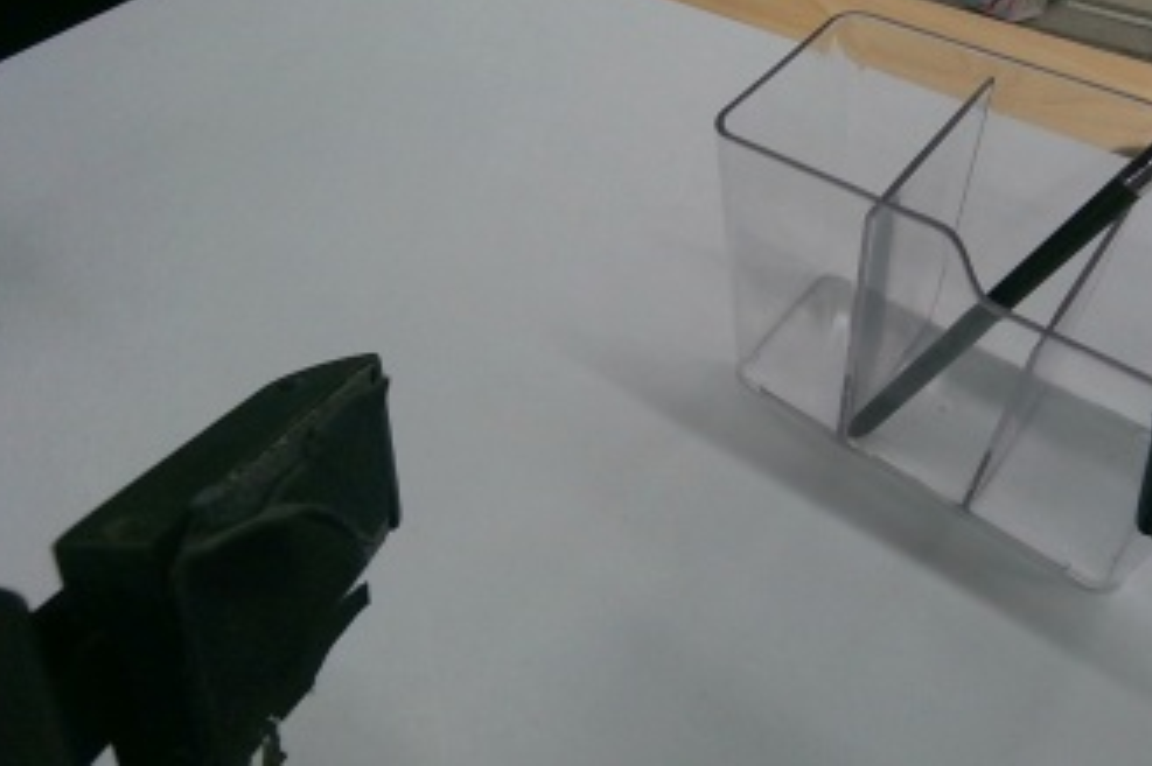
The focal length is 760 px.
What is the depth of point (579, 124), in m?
0.35
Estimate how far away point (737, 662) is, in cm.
20.2
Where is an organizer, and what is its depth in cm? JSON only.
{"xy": [926, 180], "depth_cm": 18.1}
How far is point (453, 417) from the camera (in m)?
0.26
